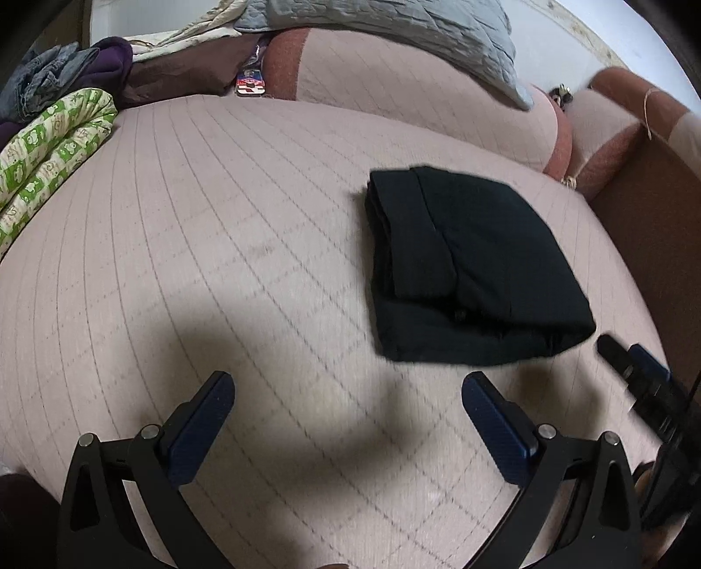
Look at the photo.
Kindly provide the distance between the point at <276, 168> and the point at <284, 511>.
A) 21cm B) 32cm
B) 32cm
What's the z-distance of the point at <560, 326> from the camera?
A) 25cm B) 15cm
B) 15cm
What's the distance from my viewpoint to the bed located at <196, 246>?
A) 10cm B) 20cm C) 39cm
B) 20cm
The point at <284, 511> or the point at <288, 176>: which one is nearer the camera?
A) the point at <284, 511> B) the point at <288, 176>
A) the point at <284, 511>
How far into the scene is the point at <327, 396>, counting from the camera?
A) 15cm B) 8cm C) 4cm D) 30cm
A) 15cm
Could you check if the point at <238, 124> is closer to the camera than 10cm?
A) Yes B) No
B) No
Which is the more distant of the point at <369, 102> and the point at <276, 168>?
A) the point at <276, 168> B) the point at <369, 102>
B) the point at <369, 102>
